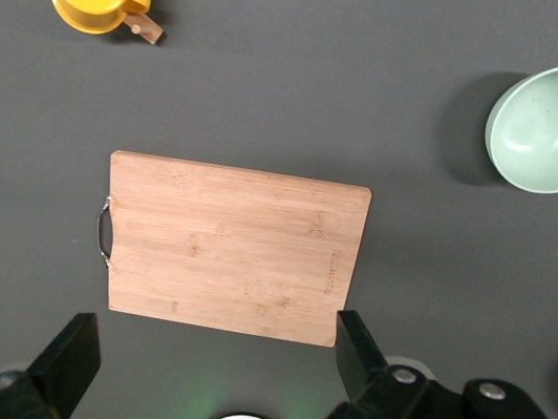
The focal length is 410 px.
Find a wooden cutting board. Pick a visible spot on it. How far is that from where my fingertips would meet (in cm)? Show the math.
Where the fingertips would meet: at (218, 337), depth ≈ 16.4 cm
Wooden cutting board: at (226, 248), depth ≈ 54.1 cm
Ahead = object depth - fingertip depth = 54.1 - 16.4 = 37.7 cm
Right of the fingertips ≈ -1.4 cm
Down from the fingertips ≈ 2.3 cm
Straight-line distance = √(ahead² + right² + down²) = √(37.7² + (-1.4)² + 2.3²) = 37.8 cm
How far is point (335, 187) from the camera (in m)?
0.503
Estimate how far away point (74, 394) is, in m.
0.129
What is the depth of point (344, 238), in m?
0.521
